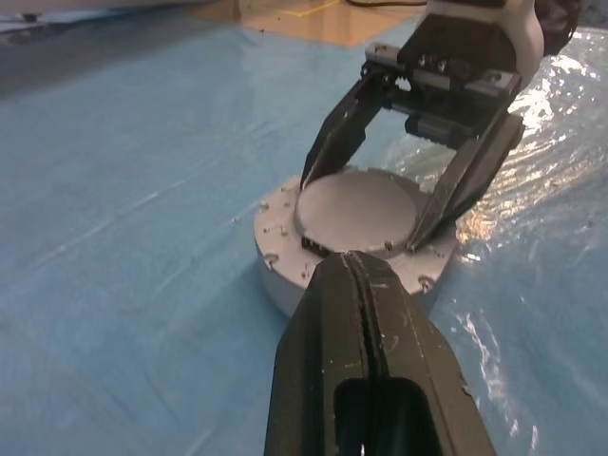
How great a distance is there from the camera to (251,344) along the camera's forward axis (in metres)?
0.170

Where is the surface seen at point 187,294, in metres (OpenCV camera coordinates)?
(-0.061, 0.032, 0.192)

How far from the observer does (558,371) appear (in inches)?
6.22

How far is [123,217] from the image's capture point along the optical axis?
23.8cm

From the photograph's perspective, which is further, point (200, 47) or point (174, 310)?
point (200, 47)

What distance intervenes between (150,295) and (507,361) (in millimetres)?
172

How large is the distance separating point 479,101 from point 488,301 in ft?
0.322

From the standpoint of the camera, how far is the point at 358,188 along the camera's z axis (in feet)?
0.601

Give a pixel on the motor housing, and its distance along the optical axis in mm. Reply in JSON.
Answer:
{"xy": [285, 285], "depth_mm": 159}

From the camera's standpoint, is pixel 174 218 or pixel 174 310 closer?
pixel 174 310

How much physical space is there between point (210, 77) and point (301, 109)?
137 millimetres

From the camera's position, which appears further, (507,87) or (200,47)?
(200,47)

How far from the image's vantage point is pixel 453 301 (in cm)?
18.6

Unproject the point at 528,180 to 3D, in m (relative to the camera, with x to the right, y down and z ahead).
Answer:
(0.159, -0.038, 0.264)

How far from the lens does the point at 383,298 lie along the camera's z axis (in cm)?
7.3

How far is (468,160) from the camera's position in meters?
0.162

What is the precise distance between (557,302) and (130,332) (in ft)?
0.688

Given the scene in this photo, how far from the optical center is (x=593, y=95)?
37.2cm
